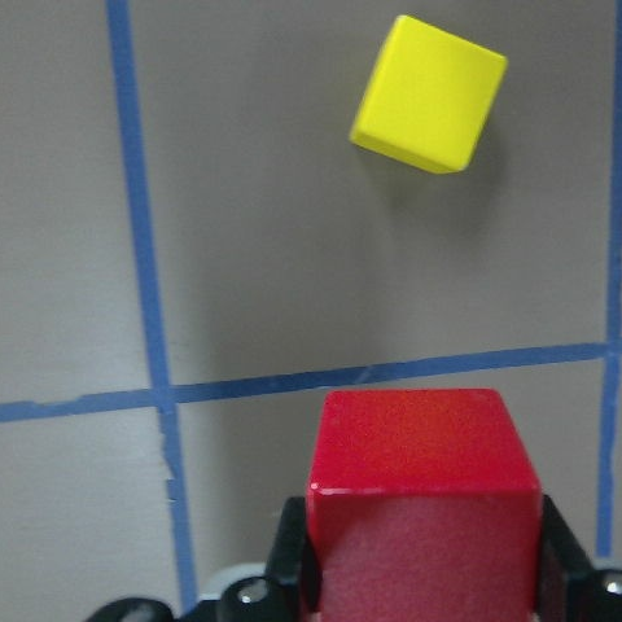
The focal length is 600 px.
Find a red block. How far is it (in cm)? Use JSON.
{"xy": [424, 489], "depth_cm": 14.0}
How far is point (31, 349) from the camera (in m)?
0.297
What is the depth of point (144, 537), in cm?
32.3
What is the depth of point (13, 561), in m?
0.316
